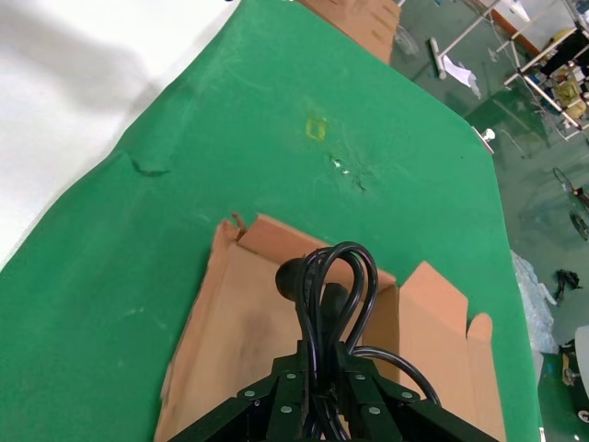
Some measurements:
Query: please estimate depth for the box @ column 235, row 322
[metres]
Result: Looks like 0.339 metres.
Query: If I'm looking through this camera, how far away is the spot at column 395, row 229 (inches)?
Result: It's about 20.6 inches away.
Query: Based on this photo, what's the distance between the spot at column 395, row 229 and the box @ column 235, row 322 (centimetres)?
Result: Straight line: 28.6 centimetres.
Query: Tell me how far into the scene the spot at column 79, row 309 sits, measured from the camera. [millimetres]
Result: The depth is 282 millimetres.
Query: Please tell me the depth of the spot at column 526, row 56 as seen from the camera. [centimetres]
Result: Its depth is about 472.8 centimetres.
